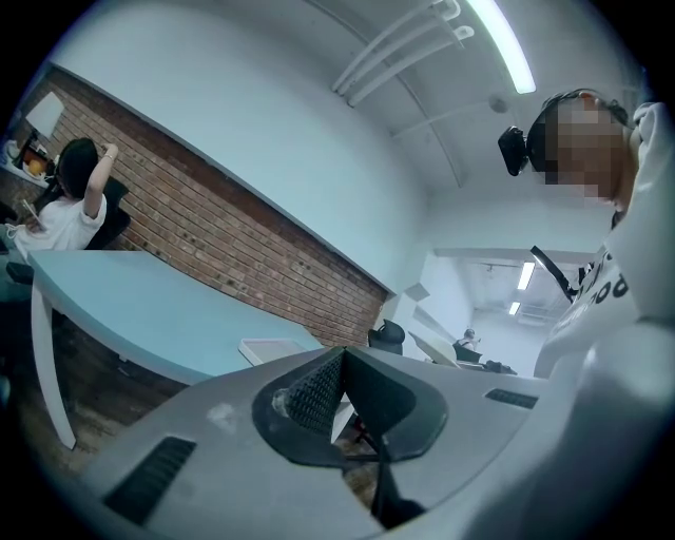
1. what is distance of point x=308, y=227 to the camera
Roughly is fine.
Roughly 109 centimetres.
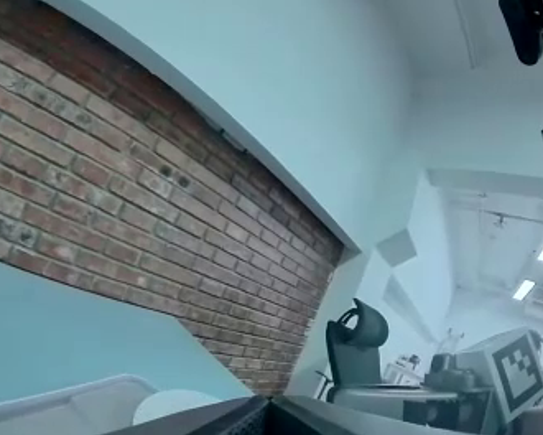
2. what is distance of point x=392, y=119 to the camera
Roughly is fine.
Roughly 158 centimetres.
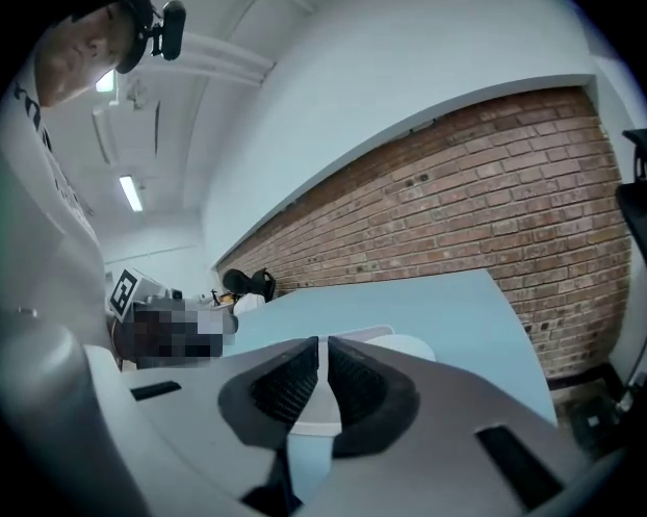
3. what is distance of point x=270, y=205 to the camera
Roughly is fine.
Roughly 117 centimetres.
